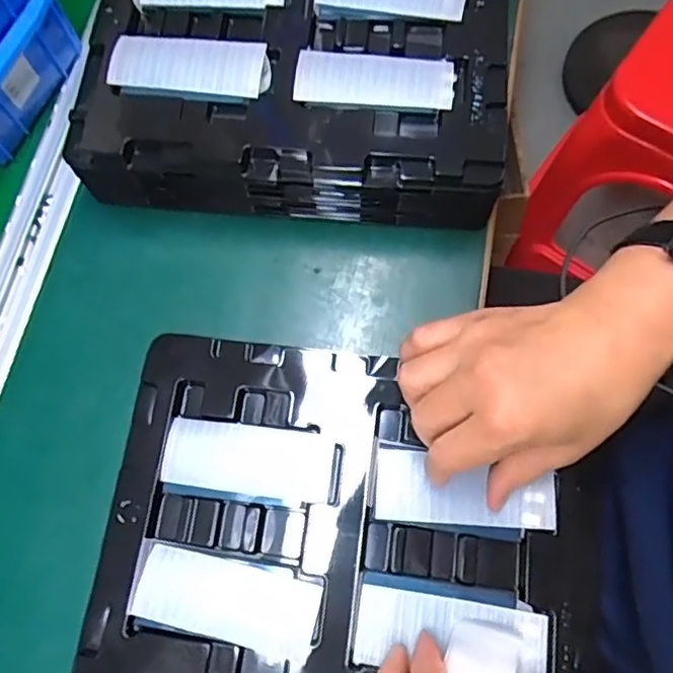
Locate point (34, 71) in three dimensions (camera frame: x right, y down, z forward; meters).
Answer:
(-0.219, -0.193, 0.431)

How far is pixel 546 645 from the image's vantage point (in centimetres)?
31.1

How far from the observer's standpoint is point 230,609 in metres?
0.33

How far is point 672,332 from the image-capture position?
0.917ft

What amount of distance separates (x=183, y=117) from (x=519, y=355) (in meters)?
0.25

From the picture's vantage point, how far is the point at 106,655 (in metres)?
0.32

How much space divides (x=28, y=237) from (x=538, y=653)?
0.42 metres

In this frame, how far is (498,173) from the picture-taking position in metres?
0.36

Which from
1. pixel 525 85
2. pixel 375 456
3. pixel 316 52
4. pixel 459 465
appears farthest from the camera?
pixel 525 85

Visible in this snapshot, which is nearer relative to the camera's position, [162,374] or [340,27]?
[162,374]

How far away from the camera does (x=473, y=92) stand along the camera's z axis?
0.38 m

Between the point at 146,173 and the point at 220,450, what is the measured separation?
183 mm

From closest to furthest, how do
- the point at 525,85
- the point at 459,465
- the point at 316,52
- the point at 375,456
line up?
the point at 459,465
the point at 375,456
the point at 316,52
the point at 525,85

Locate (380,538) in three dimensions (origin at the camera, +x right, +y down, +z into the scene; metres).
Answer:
(0.025, 0.115, 0.337)

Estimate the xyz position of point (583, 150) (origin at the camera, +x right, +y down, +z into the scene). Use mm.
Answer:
(352, -265, 846)

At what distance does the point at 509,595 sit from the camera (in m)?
0.32

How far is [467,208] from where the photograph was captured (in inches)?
15.01

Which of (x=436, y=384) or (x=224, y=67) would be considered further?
(x=224, y=67)

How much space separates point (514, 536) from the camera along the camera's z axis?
332 mm

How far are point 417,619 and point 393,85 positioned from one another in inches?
12.76

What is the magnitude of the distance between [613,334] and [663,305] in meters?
0.03

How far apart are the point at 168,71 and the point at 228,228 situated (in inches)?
4.19

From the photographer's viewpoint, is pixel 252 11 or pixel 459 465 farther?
pixel 252 11
